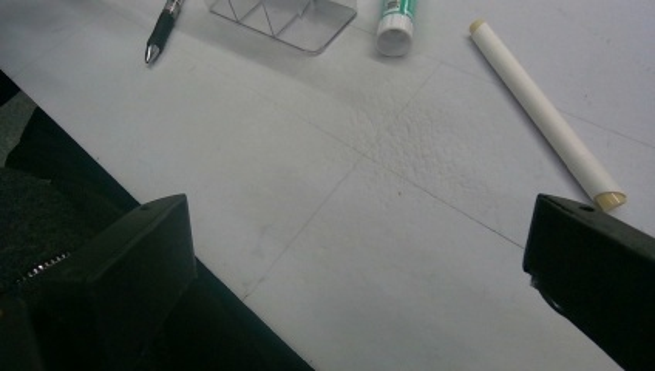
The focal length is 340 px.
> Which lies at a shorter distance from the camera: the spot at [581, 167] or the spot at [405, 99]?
the spot at [581, 167]
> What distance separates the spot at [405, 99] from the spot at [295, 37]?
approx. 10.6 cm
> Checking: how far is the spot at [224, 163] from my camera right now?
approx. 22.1 cm
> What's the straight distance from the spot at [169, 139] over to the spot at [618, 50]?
approx. 30.9 cm
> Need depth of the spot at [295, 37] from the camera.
approx. 26.5 cm
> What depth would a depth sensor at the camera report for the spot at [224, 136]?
approx. 23.1 cm
